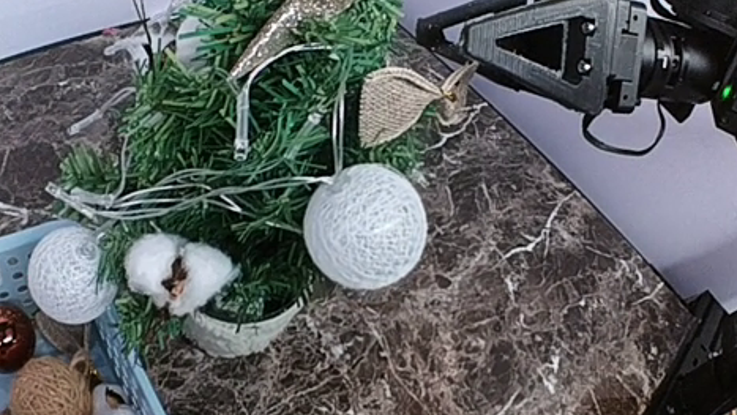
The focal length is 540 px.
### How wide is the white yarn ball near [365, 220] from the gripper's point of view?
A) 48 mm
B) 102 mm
A

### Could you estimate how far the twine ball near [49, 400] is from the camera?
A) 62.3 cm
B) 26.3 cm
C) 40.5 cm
B

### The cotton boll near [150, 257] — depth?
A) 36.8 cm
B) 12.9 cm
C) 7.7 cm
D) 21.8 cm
D

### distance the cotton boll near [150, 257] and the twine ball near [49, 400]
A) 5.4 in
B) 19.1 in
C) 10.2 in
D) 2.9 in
A

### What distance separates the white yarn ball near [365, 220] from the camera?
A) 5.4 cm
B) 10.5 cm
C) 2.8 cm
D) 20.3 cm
D

